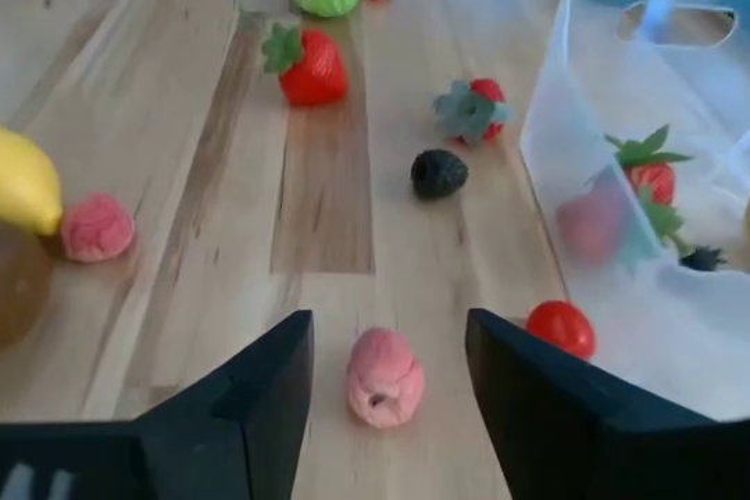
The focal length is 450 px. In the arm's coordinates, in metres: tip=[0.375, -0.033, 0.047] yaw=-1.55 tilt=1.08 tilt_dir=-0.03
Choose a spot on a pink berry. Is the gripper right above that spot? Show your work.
Pink berry: at (384, 375)
Spot straight below the gripper: (377, 389)
Error right in the image ≈ 0.002 m
Error up in the image ≈ 0.003 m
Image right, in the arm's axes = (cos(yaw), sin(yaw)) = (cos(-1.55), sin(-1.55)) = (0.021, -1.000)
Image up, in the arm's axes = (-sin(yaw), cos(yaw)) = (1.000, 0.021)
Move = error right × image right + error up × image up = 0.002 × (0.021, -1.000) + 0.003 × (1.000, 0.021) = (0.003, -0.002) m
Target = tip + move = (0.375, -0.033) + (0.003, -0.002) = (0.378, -0.035) m
Distance to move = √(0.003² + (-0.002)²) = 0.004 m
Lined up (within 0.02 m)? 0.004 < 0.02, so yes
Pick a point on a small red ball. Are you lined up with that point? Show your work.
Small red ball: at (560, 329)
Spot straight below the gripper: (377, 389)
Error right in the image ≈ 0.067 m
Error up in the image ≈ 0.025 m
Image right, in the arm's axes = (cos(yaw), sin(yaw)) = (cos(-1.55), sin(-1.55)) = (0.021, -1.000)
Image up, in the arm's axes = (-sin(yaw), cos(yaw)) = (1.000, 0.021)
Move = error right × image right + error up × image up = 0.067 × (0.021, -1.000) + 0.025 × (1.000, 0.021) = (0.026, -0.066) m
Target = tip + move = (0.375, -0.033) + (0.026, -0.066) = (0.401, -0.099) m
Distance to move = √(0.026² + (-0.066)²) = 0.071 m
Lined up (within 0.02 m)? 0.071 ≥ 0.02, so no
